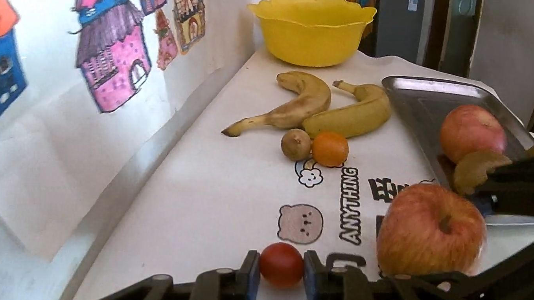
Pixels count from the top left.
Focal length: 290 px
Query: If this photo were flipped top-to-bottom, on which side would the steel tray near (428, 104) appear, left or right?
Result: Right.
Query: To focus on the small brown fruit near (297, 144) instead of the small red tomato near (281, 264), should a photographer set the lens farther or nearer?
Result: Farther.
